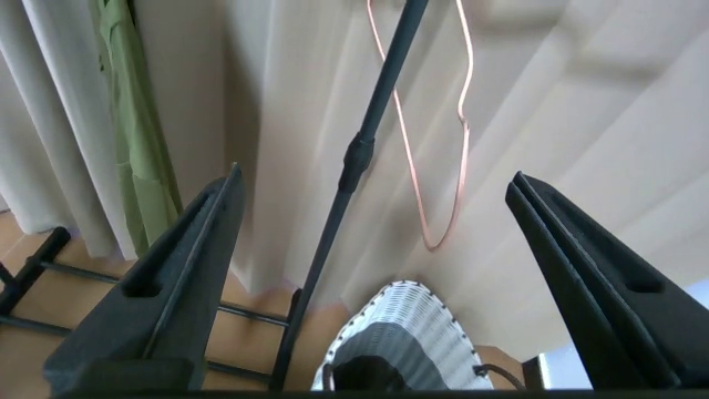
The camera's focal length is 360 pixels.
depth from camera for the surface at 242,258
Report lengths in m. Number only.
1.024
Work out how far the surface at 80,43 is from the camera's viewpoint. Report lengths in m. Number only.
0.557
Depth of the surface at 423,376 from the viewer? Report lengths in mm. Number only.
848
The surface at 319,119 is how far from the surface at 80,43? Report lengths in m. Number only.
0.396
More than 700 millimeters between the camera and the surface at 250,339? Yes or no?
Yes
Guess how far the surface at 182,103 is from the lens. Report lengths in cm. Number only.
61.7
